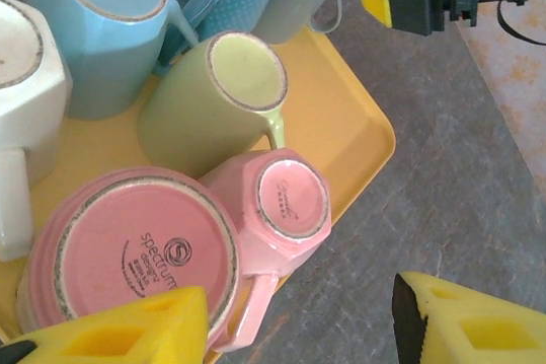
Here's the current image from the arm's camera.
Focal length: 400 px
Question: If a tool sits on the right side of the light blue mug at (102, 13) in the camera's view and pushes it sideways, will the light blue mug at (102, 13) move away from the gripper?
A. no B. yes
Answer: B

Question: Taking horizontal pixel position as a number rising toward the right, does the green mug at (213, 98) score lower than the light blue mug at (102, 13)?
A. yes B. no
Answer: B

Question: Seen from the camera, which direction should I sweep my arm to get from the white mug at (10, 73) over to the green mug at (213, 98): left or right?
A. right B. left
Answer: A

